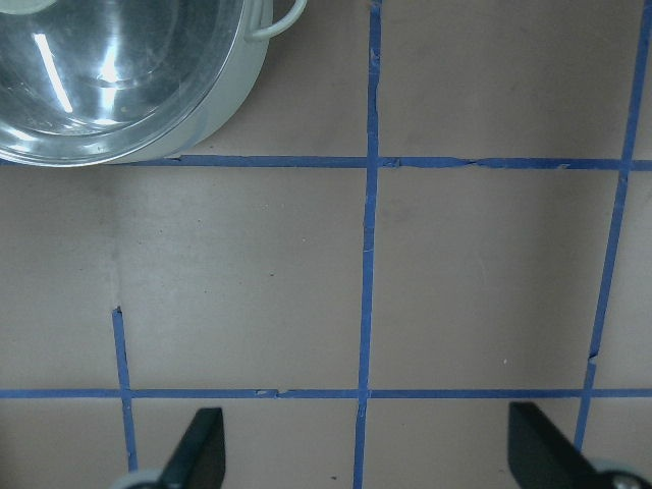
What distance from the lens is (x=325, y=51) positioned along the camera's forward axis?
40.8 cm

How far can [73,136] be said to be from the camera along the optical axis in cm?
30.6

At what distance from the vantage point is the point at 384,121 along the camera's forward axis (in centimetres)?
42.4

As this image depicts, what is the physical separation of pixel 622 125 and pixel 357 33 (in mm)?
256

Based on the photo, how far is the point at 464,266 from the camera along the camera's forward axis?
1.513 feet

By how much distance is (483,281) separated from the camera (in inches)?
18.34

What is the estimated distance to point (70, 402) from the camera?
1.597ft

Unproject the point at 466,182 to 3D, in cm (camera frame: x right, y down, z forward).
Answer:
(12.9, -5.9, 44.0)

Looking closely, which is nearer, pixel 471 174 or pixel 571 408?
pixel 471 174

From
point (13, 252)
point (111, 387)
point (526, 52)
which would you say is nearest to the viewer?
point (526, 52)

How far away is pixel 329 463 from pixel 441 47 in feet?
1.418

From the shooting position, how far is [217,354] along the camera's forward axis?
478 mm

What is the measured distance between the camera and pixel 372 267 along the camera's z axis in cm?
45.9

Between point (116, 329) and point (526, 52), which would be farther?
point (116, 329)

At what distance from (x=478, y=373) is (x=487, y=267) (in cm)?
11.5

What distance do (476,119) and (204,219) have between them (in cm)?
26.5

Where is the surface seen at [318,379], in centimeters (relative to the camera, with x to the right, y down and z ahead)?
(-0.9, 13.8, 48.8)

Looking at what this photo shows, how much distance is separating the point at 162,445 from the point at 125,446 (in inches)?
1.53

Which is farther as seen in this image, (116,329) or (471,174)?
(116,329)

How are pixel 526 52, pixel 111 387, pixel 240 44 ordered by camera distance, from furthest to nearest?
pixel 111 387
pixel 526 52
pixel 240 44

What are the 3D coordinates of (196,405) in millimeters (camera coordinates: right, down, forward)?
(-136, 166, 490)

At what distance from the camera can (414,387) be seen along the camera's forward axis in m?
0.494

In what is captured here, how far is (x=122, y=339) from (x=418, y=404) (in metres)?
0.310
